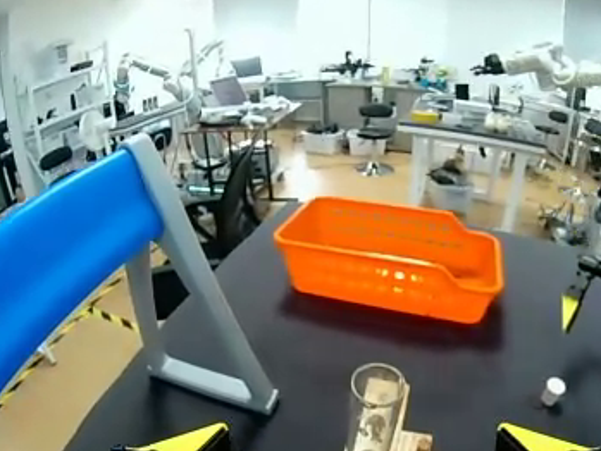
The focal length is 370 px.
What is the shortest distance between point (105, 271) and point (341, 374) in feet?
0.892

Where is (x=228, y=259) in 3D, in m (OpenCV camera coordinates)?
(-0.122, 0.053, 0.608)

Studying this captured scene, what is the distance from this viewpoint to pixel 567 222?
1955 mm

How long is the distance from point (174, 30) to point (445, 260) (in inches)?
243.39

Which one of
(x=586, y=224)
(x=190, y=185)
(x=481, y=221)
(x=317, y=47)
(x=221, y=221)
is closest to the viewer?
(x=221, y=221)

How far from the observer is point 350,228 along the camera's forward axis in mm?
579

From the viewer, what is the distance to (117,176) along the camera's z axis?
22.6 centimetres

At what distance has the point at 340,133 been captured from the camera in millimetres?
3778

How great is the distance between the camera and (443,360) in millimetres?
371

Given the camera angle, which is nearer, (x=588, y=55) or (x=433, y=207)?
(x=433, y=207)

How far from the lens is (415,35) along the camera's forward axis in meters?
4.400

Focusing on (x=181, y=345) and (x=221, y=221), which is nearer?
(x=181, y=345)

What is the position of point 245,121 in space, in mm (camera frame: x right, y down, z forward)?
(-294, -545, 1840)

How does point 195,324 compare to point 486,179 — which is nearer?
point 195,324

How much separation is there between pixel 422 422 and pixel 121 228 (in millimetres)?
316

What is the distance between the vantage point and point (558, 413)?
0.277m

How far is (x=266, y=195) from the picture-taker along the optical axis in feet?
9.319

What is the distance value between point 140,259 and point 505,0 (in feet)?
17.466

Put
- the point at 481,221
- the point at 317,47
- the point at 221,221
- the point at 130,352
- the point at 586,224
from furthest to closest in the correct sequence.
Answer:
1. the point at 317,47
2. the point at 481,221
3. the point at 586,224
4. the point at 130,352
5. the point at 221,221

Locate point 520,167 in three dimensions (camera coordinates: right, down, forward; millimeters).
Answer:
(1022, -320, 1505)

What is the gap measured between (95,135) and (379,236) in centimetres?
270.6

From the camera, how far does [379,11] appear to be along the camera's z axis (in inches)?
176.37

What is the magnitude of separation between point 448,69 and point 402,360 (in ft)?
13.299
